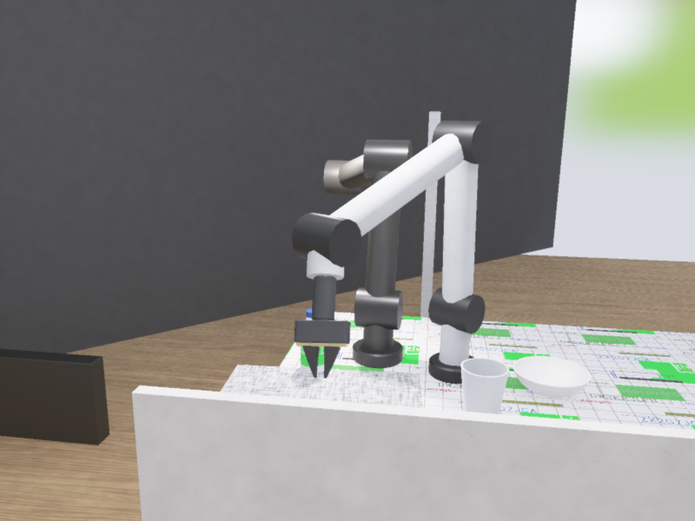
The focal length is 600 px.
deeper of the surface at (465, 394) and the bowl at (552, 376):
the bowl at (552, 376)
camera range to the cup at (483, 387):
1.13 m
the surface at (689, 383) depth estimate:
1.35 m
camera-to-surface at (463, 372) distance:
1.15 m
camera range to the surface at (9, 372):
2.27 m
